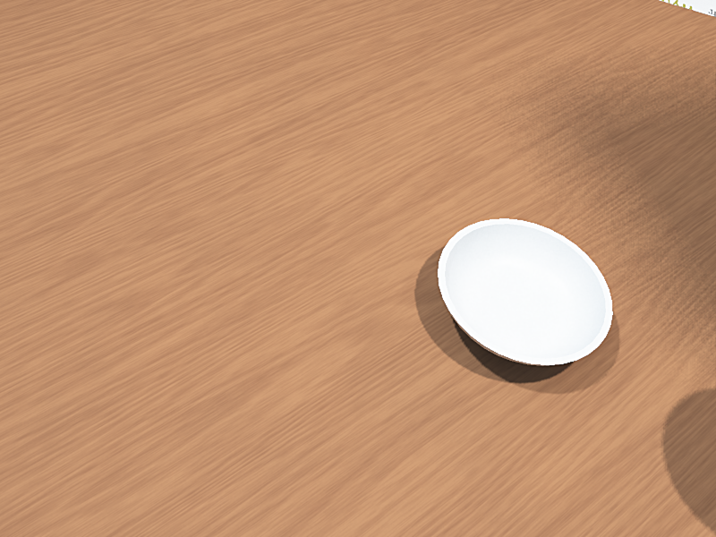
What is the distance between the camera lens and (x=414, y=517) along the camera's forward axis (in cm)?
33.0

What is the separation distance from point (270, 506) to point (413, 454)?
6.0 cm

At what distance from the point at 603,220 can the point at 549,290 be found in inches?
2.52

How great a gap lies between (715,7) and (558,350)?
0.330m

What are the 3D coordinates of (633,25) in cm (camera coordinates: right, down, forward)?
(17.2, -15.2, 55.9)

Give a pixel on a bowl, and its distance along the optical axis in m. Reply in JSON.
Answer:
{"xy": [524, 292], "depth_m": 0.402}

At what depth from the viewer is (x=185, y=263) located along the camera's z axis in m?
0.382

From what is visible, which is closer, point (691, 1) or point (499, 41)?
point (499, 41)

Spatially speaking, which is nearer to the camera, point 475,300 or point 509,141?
point 475,300

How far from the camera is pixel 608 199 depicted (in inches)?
17.95

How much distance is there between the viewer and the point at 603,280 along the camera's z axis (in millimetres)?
395

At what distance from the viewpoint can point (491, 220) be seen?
0.405 metres

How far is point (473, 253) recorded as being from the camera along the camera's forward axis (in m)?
0.403

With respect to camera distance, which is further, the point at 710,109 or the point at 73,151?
the point at 710,109

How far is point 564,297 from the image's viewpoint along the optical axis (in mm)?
403

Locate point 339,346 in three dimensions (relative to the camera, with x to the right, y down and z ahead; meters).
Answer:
(-0.008, 0.032, 0.370)

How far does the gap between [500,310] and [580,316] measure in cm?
3.5

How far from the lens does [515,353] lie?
1.235ft
